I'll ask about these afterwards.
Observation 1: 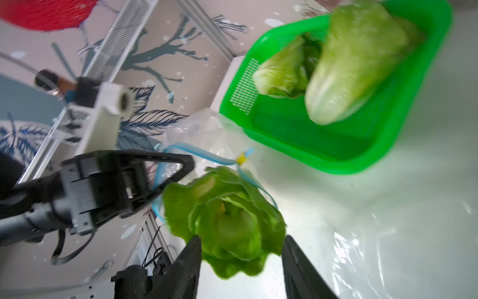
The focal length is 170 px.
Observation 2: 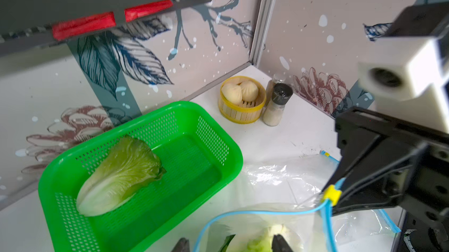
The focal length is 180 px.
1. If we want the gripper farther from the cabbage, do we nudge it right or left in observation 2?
right
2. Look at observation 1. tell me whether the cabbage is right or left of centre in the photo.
right
